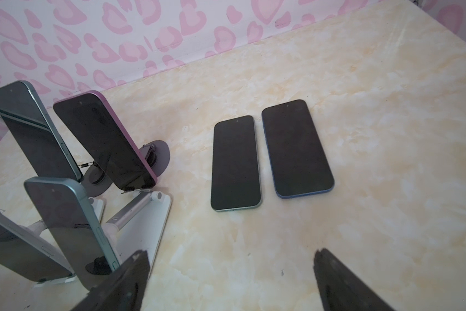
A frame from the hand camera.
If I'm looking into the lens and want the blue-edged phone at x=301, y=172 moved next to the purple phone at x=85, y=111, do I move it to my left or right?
right

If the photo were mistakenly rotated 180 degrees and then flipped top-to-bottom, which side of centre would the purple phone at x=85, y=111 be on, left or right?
right

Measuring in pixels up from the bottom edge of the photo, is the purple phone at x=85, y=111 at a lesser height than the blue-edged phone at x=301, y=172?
no

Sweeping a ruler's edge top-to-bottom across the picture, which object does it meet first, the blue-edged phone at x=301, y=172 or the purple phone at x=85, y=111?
the purple phone

